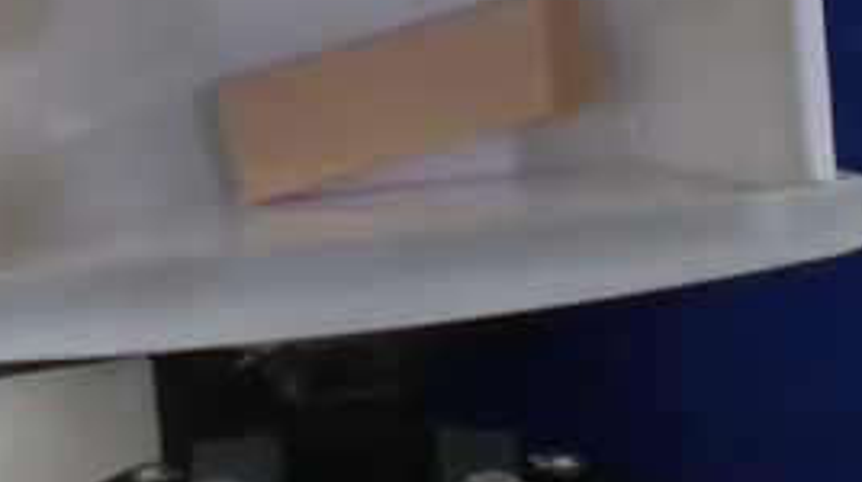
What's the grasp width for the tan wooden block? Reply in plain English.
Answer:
Just about 2.7 cm.
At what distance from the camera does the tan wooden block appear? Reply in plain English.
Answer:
Approximately 28.3 cm.
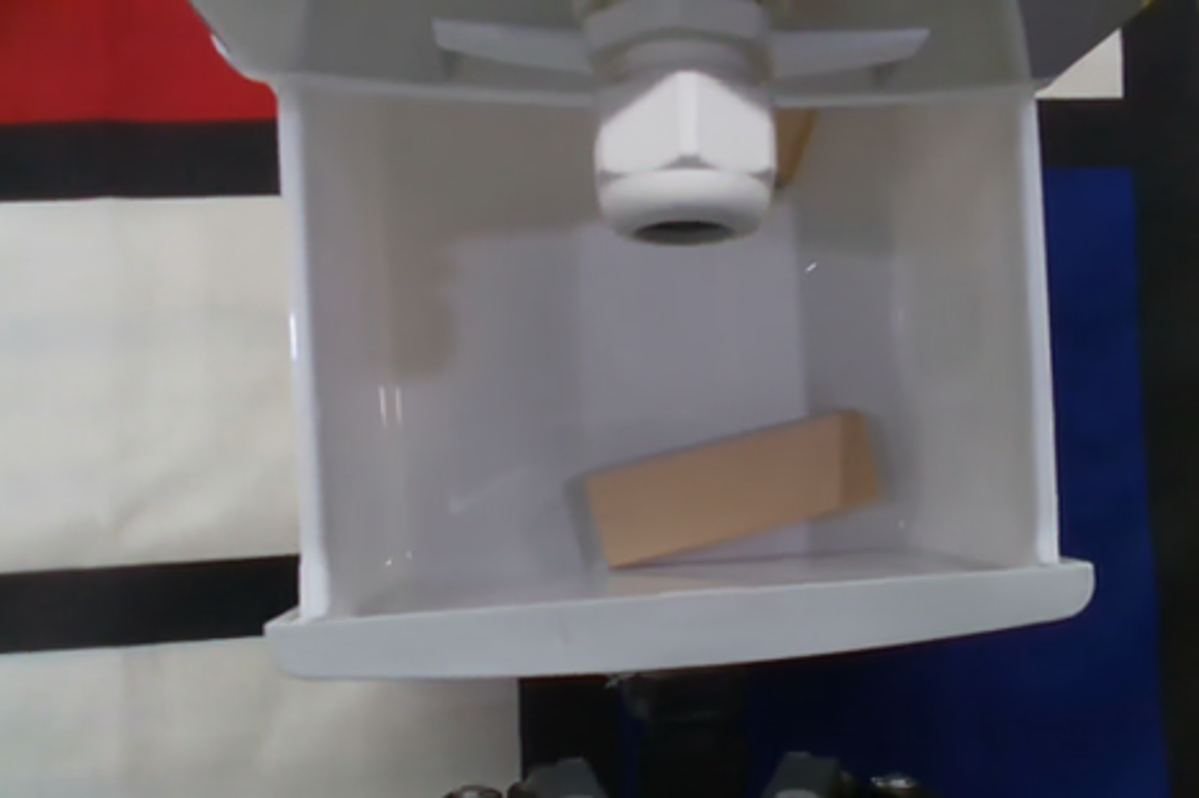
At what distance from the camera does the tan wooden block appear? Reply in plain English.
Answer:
Approximately 31.8 cm.
